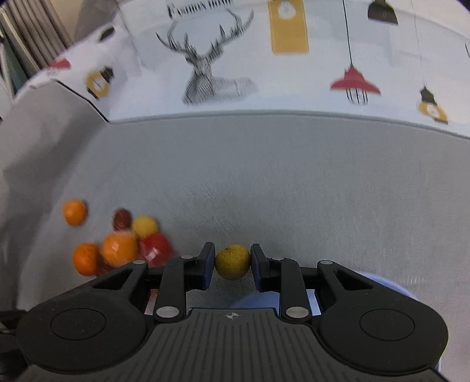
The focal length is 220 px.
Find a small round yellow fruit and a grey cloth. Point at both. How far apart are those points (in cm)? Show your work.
Small round yellow fruit: pixel (232, 261), depth ~ 12.5 cm
Grey cloth: pixel (376, 197), depth ~ 19.3 cm
Offset across the image ~ 15.2 cm
Depth offset = 19.3 - 12.5 = 6.8 cm
Distance = sqrt(offset across the image**2 + depth offset**2) = sqrt(15.2**2 + 6.8**2) = 16.7 cm
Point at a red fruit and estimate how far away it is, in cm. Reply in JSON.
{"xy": [155, 248], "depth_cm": 20.1}
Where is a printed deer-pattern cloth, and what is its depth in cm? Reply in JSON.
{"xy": [395, 60], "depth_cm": 22.6}
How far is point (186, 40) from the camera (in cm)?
33.5
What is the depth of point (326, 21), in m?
0.24
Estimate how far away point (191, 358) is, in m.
0.04
